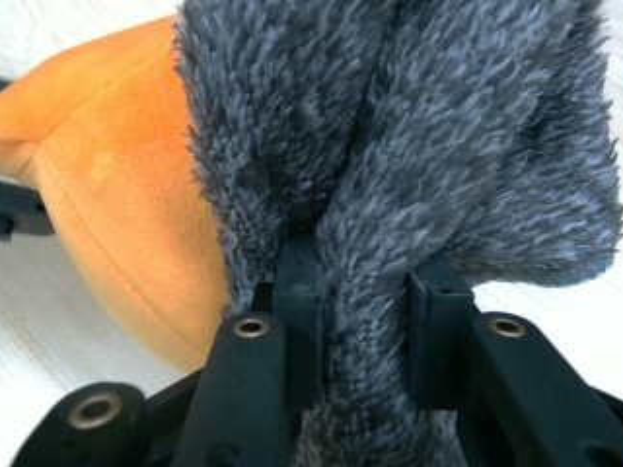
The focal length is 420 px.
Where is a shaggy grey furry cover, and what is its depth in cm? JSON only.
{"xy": [398, 131], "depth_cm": 7.7}
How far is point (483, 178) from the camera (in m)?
0.081
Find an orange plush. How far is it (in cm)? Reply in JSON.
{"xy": [133, 234], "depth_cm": 9.7}
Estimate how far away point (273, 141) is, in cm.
7.9
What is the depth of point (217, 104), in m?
0.075
